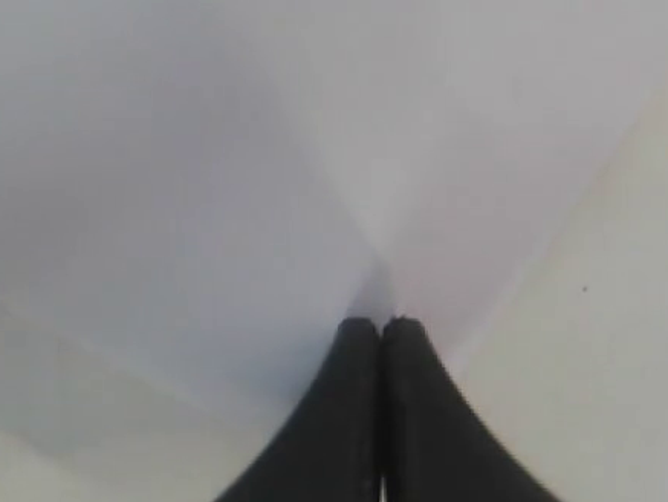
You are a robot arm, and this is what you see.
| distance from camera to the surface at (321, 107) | 109 millimeters |
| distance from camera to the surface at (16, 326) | 100 millimeters |
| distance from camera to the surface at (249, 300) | 113 millimeters |
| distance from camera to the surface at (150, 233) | 103 millimeters |
